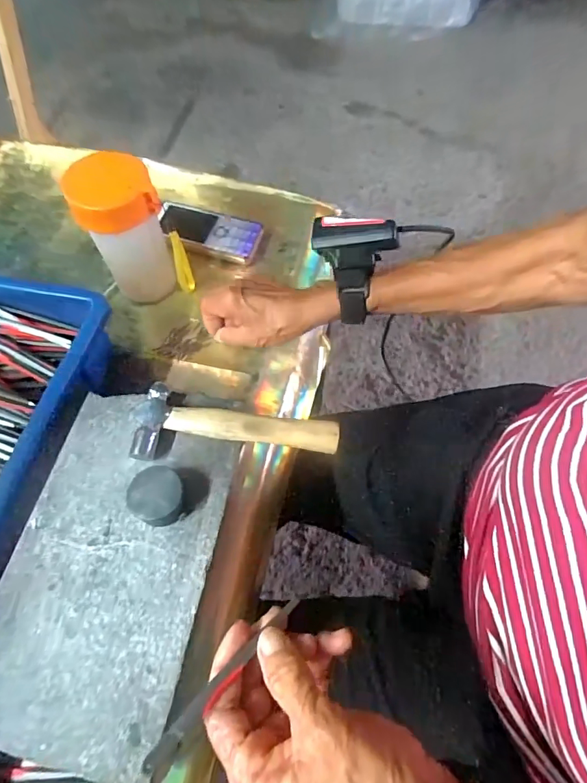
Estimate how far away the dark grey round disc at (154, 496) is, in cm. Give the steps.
Opposite edges: (154, 465), (154, 527)
Actual size parallel to the image plane: about 4.3 cm
Size in pixels = 527 - 465 = 62 px
Focal length: about 450 px
Distance from the camera = focal length * actual size / size in pixels = 450 * 4.3 / 62 = 31.2 cm
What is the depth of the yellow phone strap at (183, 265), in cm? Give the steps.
Opposite edges: (171, 231), (189, 292)
Actual size parallel to the image plane: about 6.3 cm
Size in pixels = sqrt((189 - 171)^2 + (292 - 231)^2) = 64 px
Distance from the camera = focal length * actual size / size in pixels = 450 * 6.3 / 64 = 44.3 cm
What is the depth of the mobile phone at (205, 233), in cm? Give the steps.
Opposite edges: (159, 221), (259, 245)
Actual size parallel to the image plane: about 11.5 cm
Size in pixels = sqrt((259 - 159)^2 + (245 - 221)^2) = 103 px
Distance from the camera = focal length * actual size / size in pixels = 450 * 11.5 / 103 = 50.2 cm
